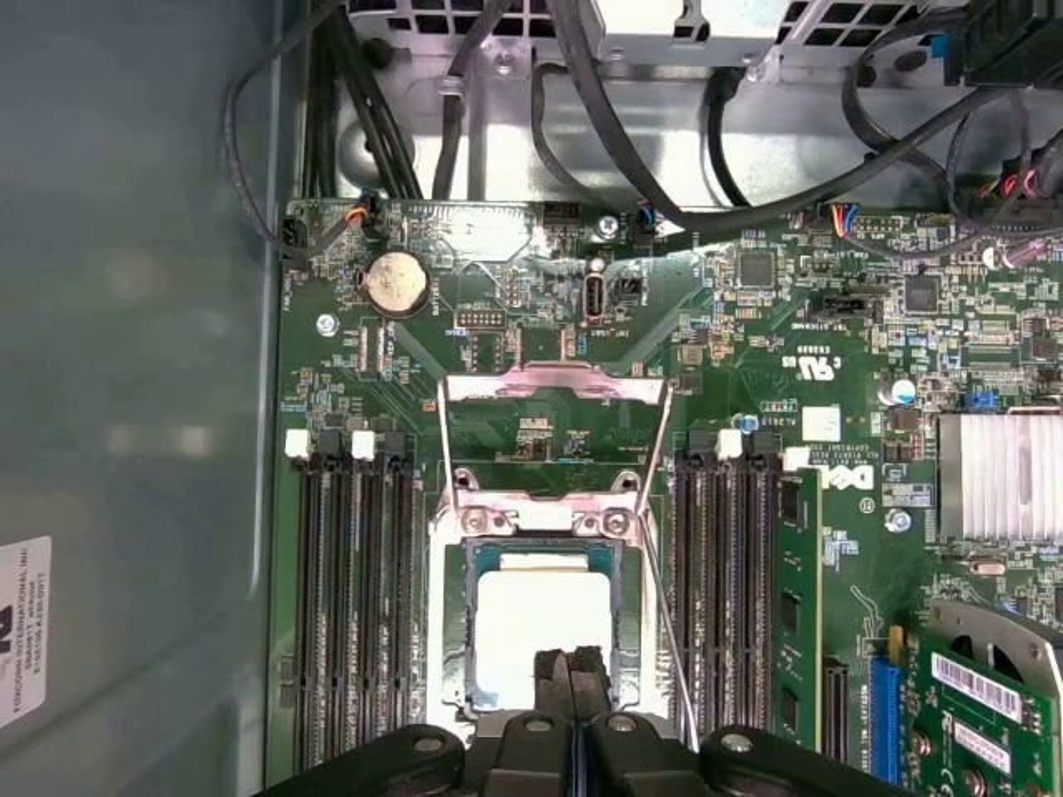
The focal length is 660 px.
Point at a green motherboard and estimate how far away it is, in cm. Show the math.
Pixel: (824, 372)
Endpoints: (277, 491), (941, 502)
Apparent span = sqrt((941 - 277)**2 + (502 - 491)**2) = 664 px
Actual span ~ 22.7 cm
Depth = focal length * actual span / apparent span = 660 * 22.7 / 664 = 22.6 cm
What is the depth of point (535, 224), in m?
0.228
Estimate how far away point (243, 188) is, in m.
0.186
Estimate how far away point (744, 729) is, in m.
0.109
